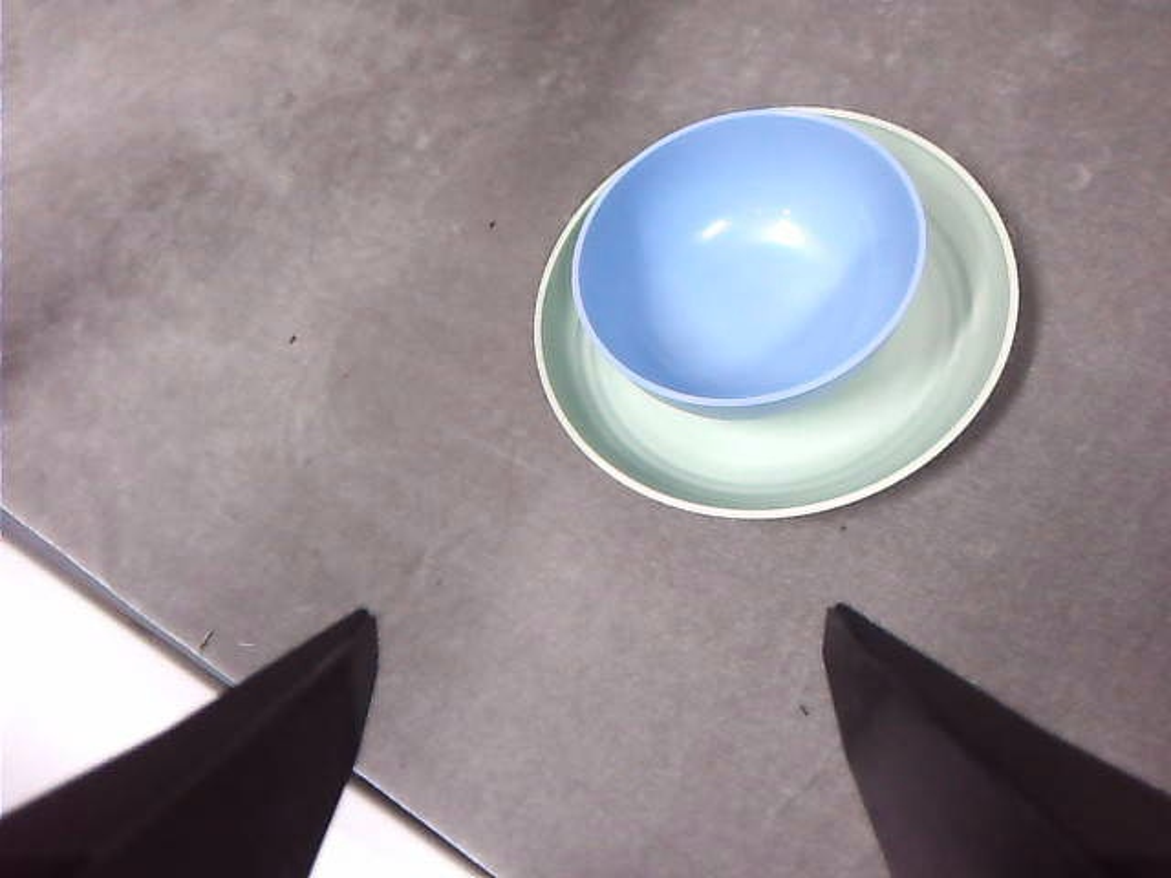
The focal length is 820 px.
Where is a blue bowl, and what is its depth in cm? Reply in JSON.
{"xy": [751, 255], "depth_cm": 38.9}
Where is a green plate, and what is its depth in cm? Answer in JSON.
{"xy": [851, 438], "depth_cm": 34.3}
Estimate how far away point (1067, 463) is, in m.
0.32
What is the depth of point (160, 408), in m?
0.44
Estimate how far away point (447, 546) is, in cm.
37.0
